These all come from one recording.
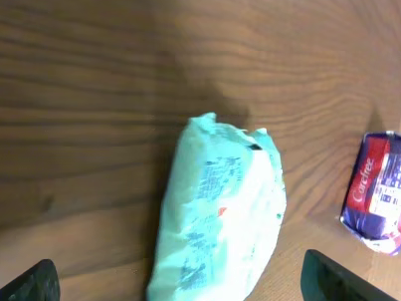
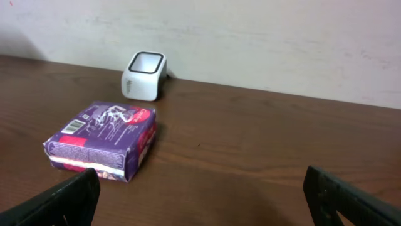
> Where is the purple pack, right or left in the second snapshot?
left
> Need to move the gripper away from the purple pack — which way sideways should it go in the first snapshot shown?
left
